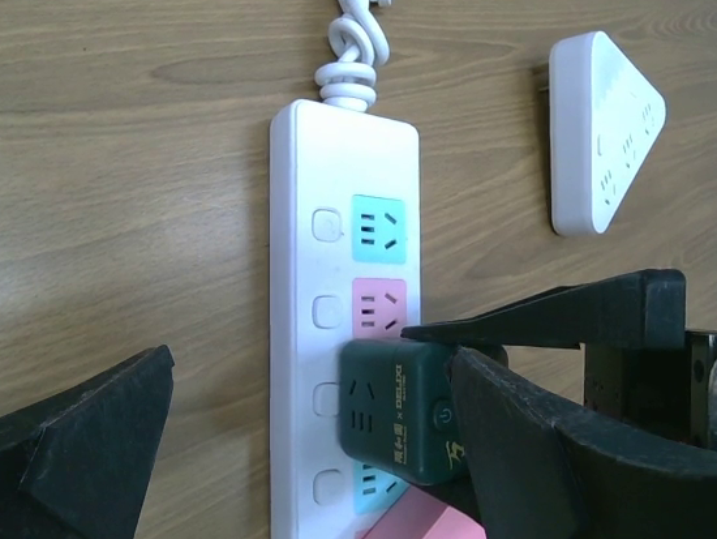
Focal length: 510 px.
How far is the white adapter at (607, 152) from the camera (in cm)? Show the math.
Real size ≈ 13.0 cm
Edge pixels: (607, 34), (607, 229)
Size in pixels = 229 - 34 = 195 px
Depth = focal length × real size / size in pixels = 510 × 13.0 / 195 = 34.0 cm
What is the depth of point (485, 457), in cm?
12.0
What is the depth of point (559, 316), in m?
0.164
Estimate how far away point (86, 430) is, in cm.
9.9
